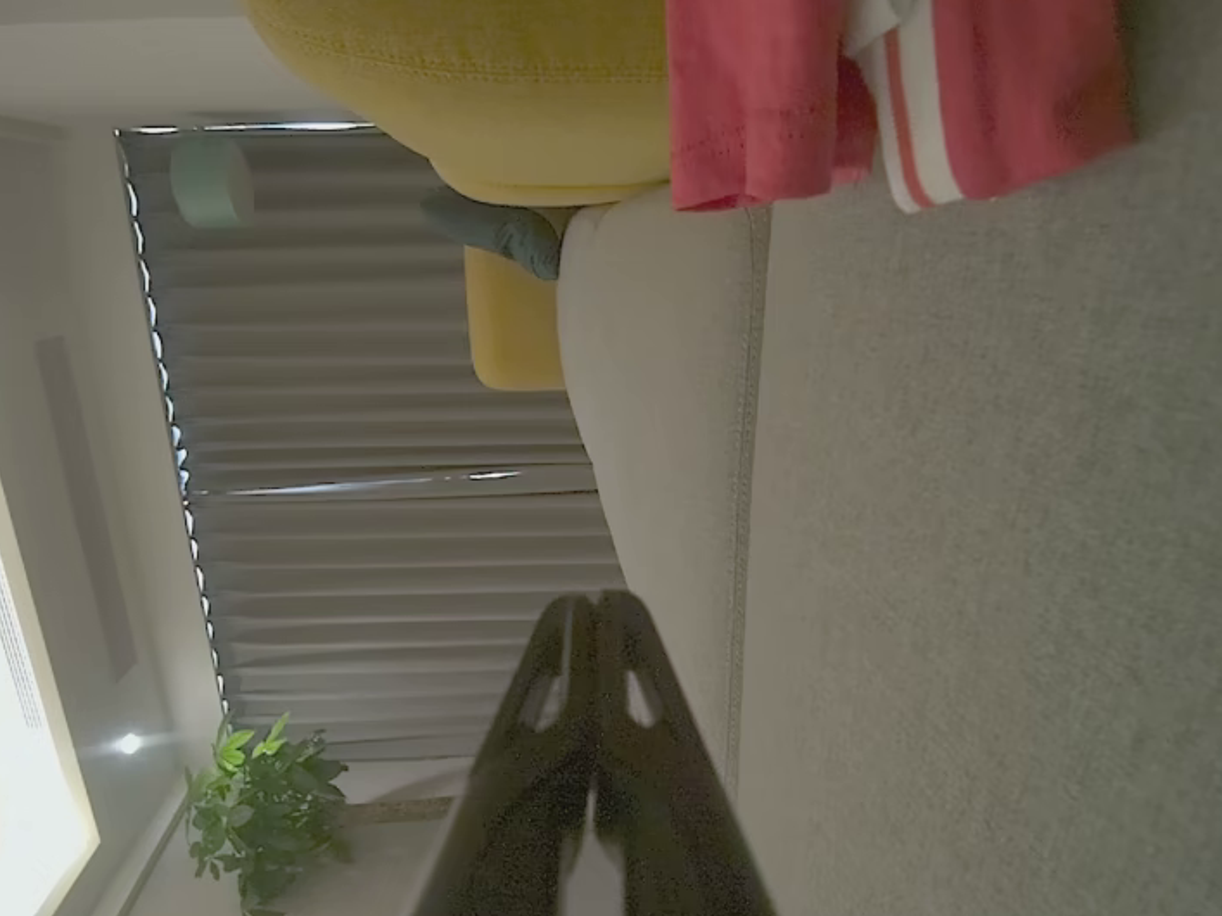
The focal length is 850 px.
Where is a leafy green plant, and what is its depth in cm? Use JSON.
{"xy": [267, 801], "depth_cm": 355.4}
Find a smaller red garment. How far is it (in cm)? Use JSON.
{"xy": [996, 92], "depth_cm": 15.1}
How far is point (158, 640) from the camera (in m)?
4.155
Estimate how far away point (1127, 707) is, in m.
0.158
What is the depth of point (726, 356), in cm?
63.0
